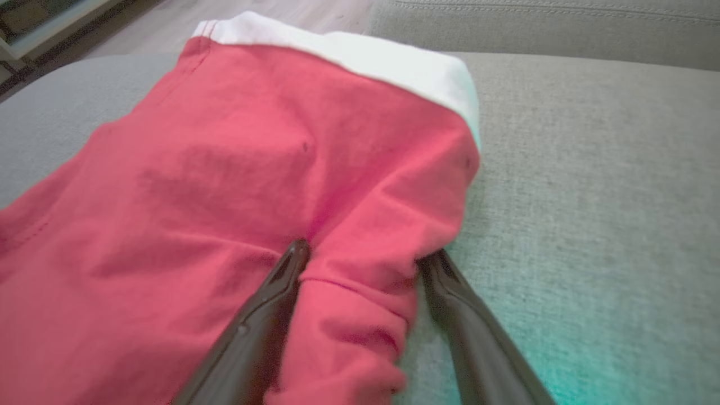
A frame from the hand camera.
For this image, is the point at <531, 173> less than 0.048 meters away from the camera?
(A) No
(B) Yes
A
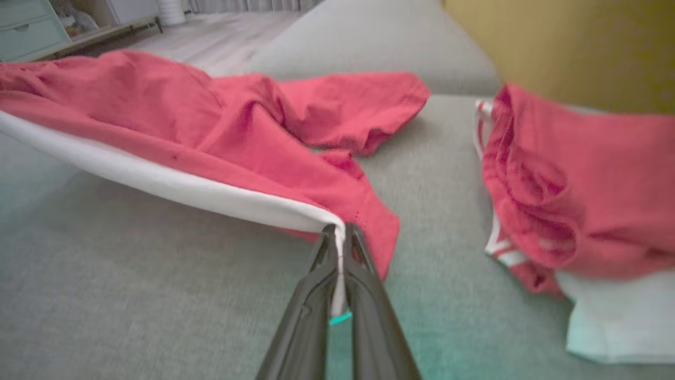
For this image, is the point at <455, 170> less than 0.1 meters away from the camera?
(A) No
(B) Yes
A
